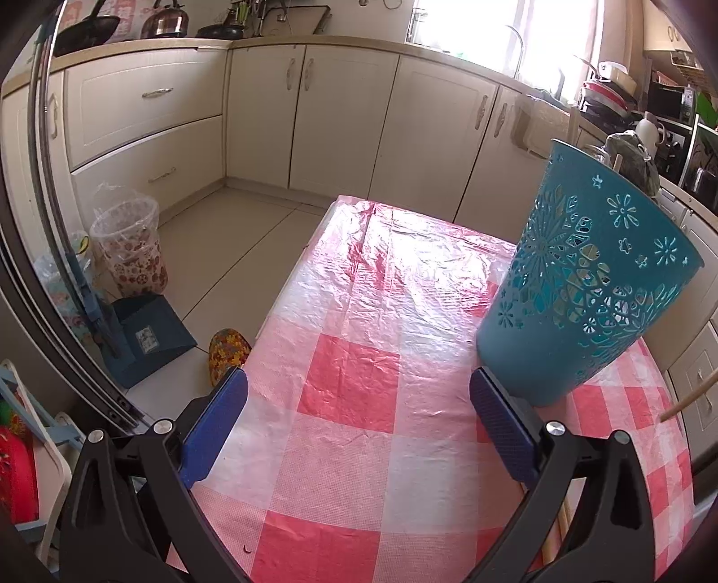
Measured from the camera, the basket at column 584, row 287 is 10.5 centimeters away.
Judging by eye, the lined bin at column 130, row 247 is 52.4 centimeters from the camera.
The camera's distance to the dustpan at column 144, row 332 comes out to 57.2 centimeters.
Looking through the camera, the point at column 250, row 223 is about 105.6 centimeters away.
The slipper at column 227, row 354 is at a depth of 51.9 centimeters.
Comparing how far the point at column 275, row 182 and the point at column 322, row 450 are from the camera, the farther is the point at column 275, row 182.
